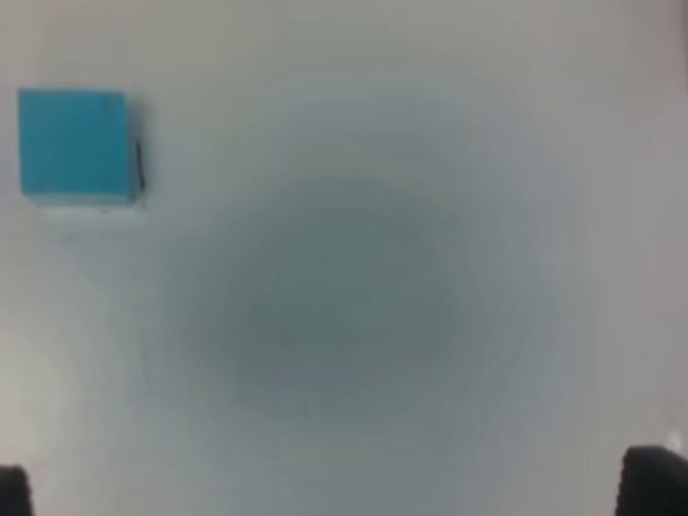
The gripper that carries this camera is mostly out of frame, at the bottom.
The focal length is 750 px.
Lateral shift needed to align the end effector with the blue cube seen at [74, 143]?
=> left 86 millimeters
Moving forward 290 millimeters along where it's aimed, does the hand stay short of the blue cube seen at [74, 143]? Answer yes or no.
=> no
